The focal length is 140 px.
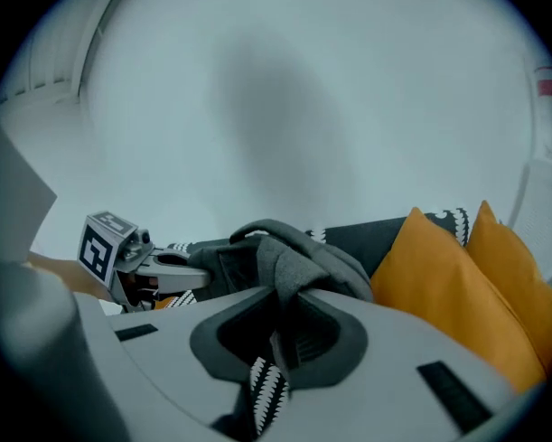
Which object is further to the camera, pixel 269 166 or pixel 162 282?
pixel 269 166

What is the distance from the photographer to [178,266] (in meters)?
0.158

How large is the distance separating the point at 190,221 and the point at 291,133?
55.8 cm

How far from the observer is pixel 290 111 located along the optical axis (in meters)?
0.258

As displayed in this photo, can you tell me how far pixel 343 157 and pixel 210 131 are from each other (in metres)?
0.371

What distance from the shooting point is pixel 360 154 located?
264 mm

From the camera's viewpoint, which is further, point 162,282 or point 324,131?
point 324,131

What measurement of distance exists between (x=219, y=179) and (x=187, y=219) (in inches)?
11.90

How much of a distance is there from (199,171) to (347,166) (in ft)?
1.474

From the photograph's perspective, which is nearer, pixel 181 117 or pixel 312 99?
pixel 312 99

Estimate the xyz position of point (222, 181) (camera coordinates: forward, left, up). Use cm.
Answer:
(41.1, 17.1, 12.6)

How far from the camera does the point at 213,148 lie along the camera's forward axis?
357mm

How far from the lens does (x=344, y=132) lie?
9.87 inches

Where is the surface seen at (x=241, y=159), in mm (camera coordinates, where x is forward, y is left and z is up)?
(359, 98, 173)

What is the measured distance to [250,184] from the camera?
1.303 ft

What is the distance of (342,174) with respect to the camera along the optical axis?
0.307m

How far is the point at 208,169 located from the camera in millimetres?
400

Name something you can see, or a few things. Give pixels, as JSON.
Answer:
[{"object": "backpack", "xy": [293, 256]}]
